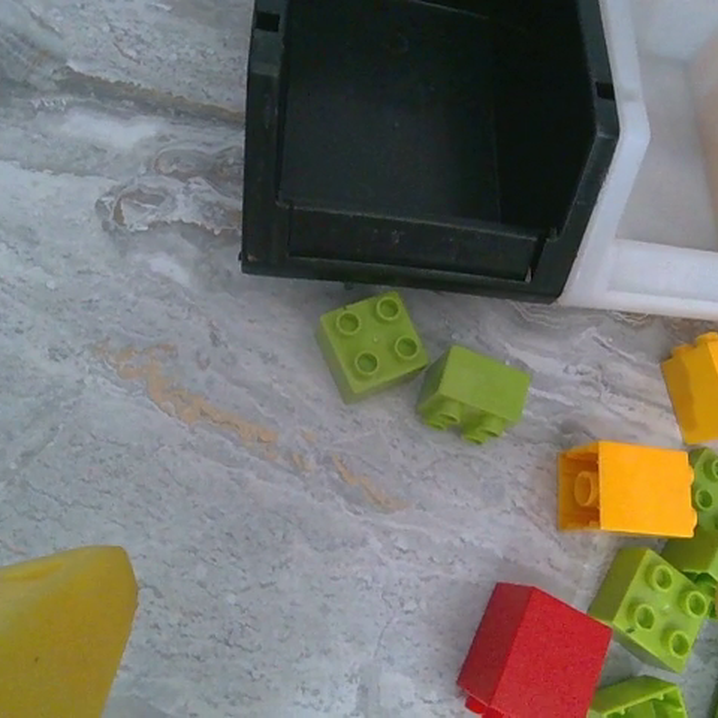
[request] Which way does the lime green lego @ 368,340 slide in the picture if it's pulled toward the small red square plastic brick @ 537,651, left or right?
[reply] right
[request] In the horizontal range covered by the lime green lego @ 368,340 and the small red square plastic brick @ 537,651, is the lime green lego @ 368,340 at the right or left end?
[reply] left
